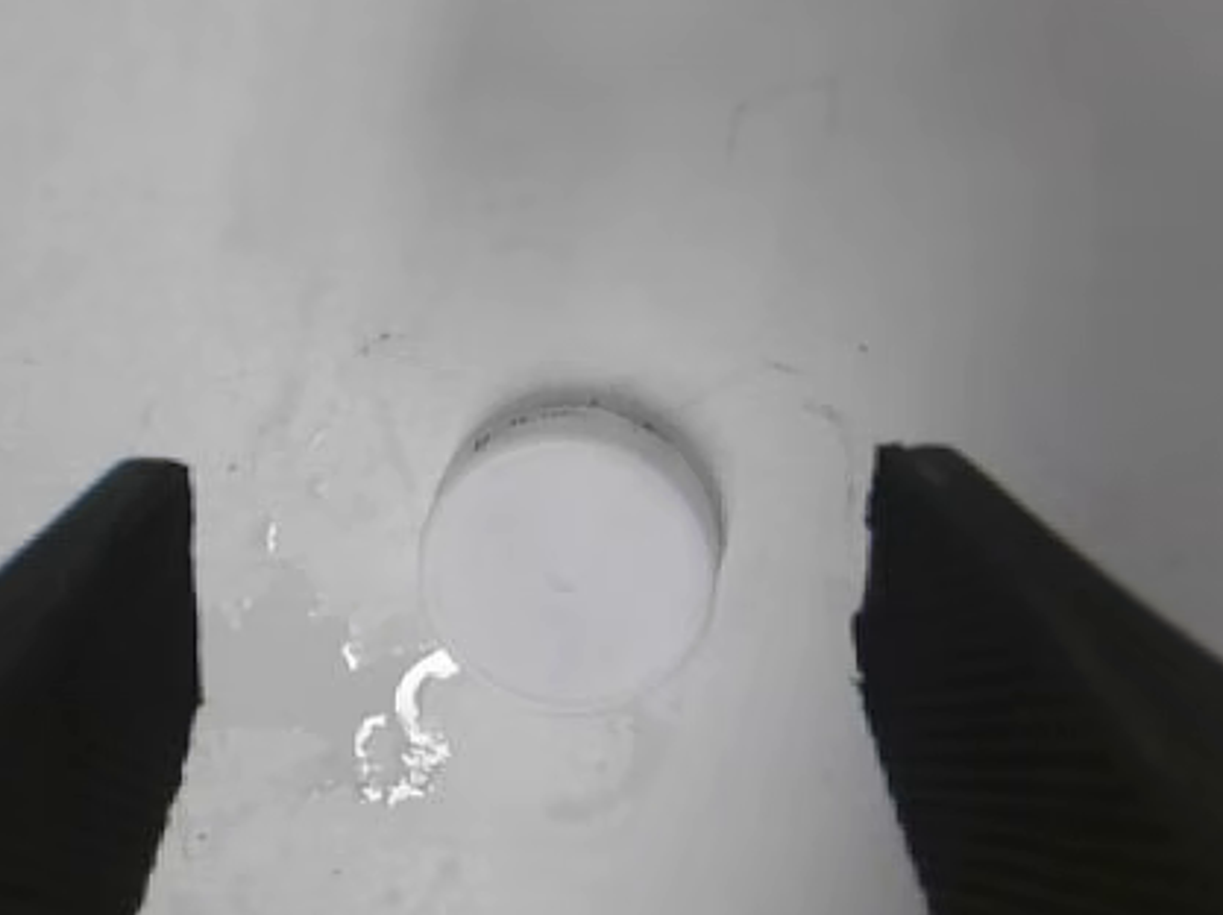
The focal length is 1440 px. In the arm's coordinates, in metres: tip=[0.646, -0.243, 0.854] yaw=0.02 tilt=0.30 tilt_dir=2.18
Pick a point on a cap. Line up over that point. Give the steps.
Cap: at (570, 564)
Where the gripper would land: (611, 355)
Gap right in the picture ~ -0.003 m
Gap up in the picture ~ -0.023 m
Picture right, in the arm's axes = (cos(yaw), sin(yaw)) = (cos(0.02), sin(0.02)) = (1.000, 0.020)
Picture up, in the arm's axes = (-sin(yaw), cos(yaw)) = (-0.020, 1.000)
Move = gap right * picture right + gap up * picture up = -0.003 * (1.000, 0.020) + (-0.023) * (-0.020, 1.000) = (-0.003, -0.023) m
New position = tip + move = (0.646, -0.243) + (-0.003, -0.023) = (0.643, -0.266) m
Distance to move = sqrt((-0.003)**2 + (-0.023)**2) = 0.023 m
Lined up before moving (within 0.02 m)? 0.023 >= 0.02, so no
